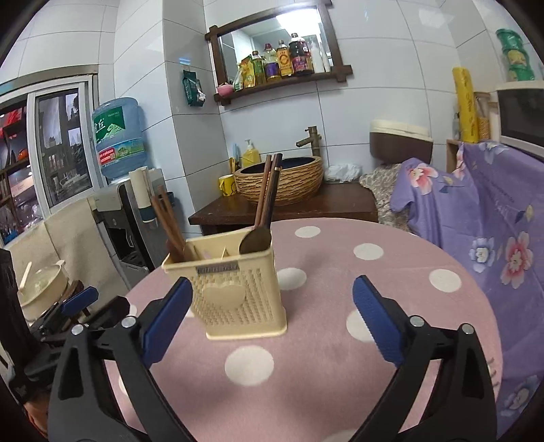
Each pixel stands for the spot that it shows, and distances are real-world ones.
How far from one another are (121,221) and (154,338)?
964 millimetres

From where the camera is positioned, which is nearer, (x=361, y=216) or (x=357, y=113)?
(x=361, y=216)

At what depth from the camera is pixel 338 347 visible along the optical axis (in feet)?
0.787

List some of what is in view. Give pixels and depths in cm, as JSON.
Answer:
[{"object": "metal spoon", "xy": [255, 240], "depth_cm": 23.6}]

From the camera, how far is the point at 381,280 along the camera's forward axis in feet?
1.116

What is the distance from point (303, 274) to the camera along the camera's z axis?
41.3 cm

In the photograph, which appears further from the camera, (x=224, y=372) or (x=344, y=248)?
(x=344, y=248)

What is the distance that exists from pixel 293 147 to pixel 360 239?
2.454 feet

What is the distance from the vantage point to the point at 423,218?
514 millimetres

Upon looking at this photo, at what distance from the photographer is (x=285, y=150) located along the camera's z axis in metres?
1.103

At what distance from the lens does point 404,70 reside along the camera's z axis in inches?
27.34

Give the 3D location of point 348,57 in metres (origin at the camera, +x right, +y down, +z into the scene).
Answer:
(0.385, -0.821, 0.770)

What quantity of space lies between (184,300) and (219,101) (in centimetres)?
124.6

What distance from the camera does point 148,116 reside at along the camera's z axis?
2.711 feet

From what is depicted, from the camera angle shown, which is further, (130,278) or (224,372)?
(130,278)

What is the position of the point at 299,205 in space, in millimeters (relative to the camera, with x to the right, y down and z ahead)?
(100, -51, 779)

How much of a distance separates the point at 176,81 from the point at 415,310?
1185 millimetres

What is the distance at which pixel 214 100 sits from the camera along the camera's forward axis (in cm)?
106.1
